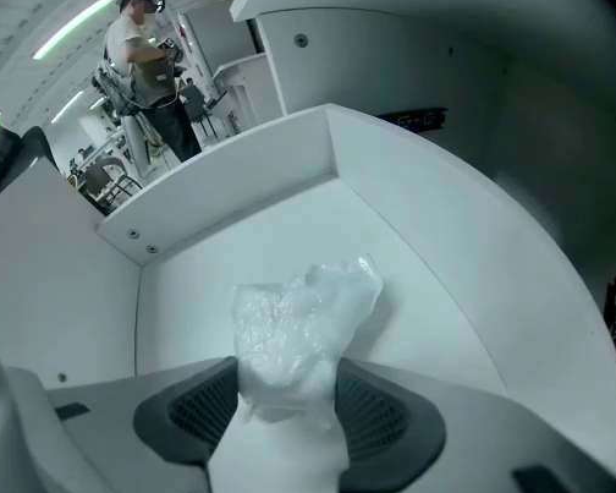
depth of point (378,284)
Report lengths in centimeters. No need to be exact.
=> 10
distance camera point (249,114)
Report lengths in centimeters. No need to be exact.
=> 85
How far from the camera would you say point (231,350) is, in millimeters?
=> 123
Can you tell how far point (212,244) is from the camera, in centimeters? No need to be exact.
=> 19
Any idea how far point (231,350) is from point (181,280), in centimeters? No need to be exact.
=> 10
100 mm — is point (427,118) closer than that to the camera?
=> No
